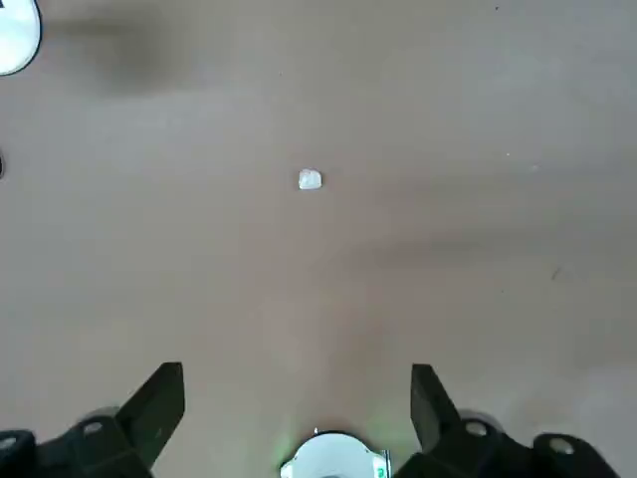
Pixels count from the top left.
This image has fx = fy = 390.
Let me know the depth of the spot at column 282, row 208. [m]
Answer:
about 0.573 metres
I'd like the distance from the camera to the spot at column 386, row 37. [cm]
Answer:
about 51.4 centimetres
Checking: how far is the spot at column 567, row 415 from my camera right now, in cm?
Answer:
about 67.4 centimetres
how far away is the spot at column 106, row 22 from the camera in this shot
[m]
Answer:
about 0.508 metres
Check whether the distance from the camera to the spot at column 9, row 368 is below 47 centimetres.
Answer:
nope
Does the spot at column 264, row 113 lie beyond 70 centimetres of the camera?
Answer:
nope
